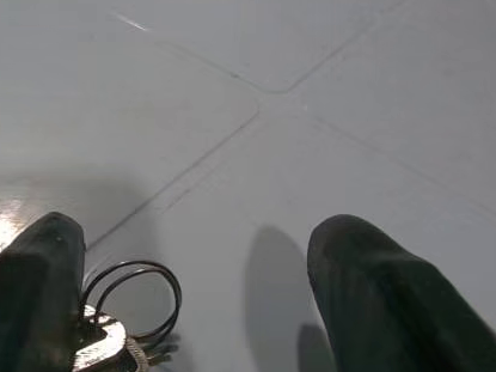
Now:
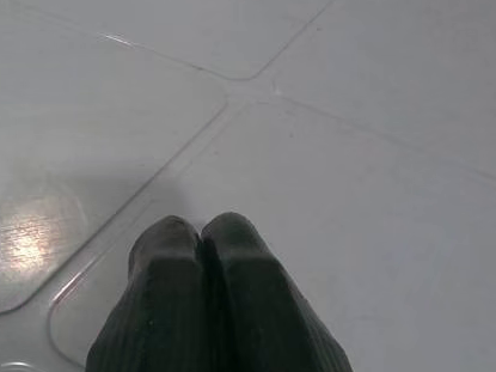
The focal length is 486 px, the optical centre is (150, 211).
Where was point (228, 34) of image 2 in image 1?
[263, 48]
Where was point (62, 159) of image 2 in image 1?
[102, 140]
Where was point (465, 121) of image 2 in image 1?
[474, 161]
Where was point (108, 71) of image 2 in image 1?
[148, 65]
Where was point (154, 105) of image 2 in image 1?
[191, 104]
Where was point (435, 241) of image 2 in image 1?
[443, 265]
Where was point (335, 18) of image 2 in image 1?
[361, 49]
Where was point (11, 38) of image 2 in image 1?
[57, 20]
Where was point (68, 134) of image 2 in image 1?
[109, 118]
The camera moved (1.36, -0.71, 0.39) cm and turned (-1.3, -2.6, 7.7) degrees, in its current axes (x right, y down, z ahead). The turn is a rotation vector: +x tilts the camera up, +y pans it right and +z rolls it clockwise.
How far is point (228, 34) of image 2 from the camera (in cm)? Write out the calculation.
Same point in image 1: (263, 48)
Lens distortion: small
With the camera's turn undone = (263, 48) rotated by (1.3, 2.6, -7.7) degrees = (263, 18)
Disparity in x = 263 - 228 = 35 px
Pixels from centre = 263 - 150 = 113 px
Depth = (focal length * move right - pixels from centre * move ahead) / disparity = (486 * 1.36 - 113 * 0.39) / 35 = (660.96 - 44.07) / 35 = 616.89 / 35 = 17.6 cm
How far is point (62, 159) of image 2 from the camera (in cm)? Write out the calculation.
Same point in image 1: (102, 140)
Lens distortion: small
With the camera's turn undone = (102, 140) rotated by (1.3, 2.6, -7.7) degrees = (114, 135)
Disparity in x = 114 - 62 = 52 px
Pixels from centre = 114 - 150 = -36 px
Depth = (focal length * move right - pixels from centre * move ahead) / disparity = (486 * 1.36 - (-36) * 0.39) / 52 = (660.96 - (-14.04)) / 52 = 675 / 52 = 13.0 cm
